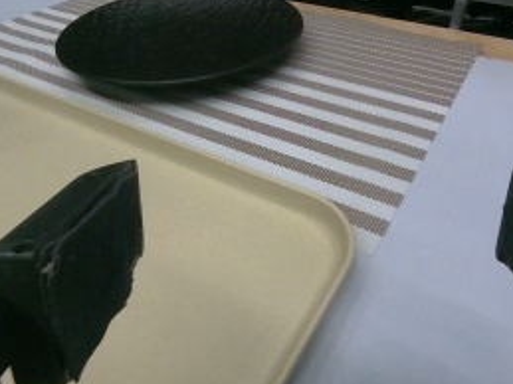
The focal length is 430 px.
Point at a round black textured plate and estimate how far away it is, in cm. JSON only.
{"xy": [179, 36], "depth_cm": 39.1}
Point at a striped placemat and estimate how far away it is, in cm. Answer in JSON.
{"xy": [331, 119], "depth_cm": 29.5}
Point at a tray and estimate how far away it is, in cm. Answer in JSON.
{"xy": [244, 266], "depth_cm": 20.0}
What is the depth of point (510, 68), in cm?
34.8
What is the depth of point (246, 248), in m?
0.208
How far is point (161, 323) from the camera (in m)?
0.179
